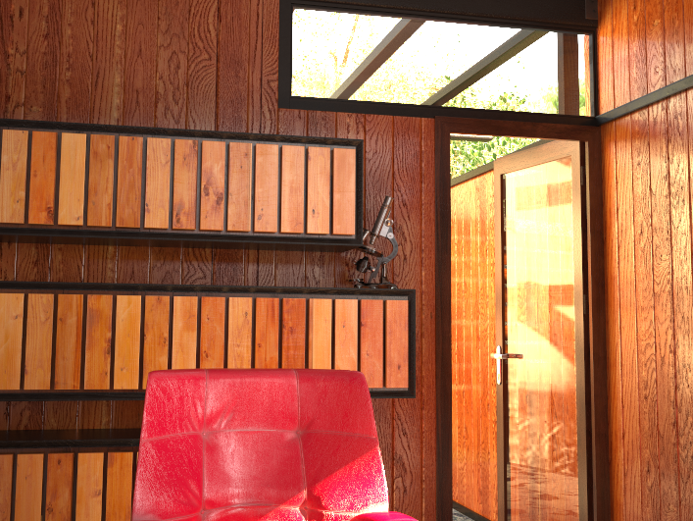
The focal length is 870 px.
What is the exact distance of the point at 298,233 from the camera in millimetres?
3070

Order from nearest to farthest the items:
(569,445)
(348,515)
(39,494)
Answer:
(348,515) → (39,494) → (569,445)

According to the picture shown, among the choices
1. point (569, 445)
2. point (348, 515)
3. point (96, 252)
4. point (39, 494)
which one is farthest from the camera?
point (569, 445)

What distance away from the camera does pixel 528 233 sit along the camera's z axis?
411cm

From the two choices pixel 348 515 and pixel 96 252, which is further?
pixel 96 252

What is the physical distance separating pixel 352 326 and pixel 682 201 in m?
1.28

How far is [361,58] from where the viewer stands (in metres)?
3.52

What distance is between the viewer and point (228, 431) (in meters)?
2.22

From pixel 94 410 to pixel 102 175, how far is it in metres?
0.87

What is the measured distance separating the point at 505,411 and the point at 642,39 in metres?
1.83

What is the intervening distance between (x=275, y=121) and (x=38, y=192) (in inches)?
38.4

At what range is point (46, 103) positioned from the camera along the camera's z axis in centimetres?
318

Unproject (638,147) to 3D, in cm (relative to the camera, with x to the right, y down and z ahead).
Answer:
(115, -45, 346)

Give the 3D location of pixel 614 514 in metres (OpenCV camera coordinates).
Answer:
(1.08, 1.03, 3.59)

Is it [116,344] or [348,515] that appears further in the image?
[116,344]

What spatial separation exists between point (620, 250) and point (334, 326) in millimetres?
1288

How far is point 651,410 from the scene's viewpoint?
3.35 meters

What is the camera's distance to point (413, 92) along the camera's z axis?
3569 mm

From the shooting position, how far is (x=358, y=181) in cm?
315

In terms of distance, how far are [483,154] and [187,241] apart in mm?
9400

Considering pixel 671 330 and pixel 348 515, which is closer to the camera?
pixel 348 515

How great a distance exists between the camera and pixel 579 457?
3724mm

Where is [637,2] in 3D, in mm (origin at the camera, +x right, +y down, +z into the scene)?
(1164, -1032, 3485)
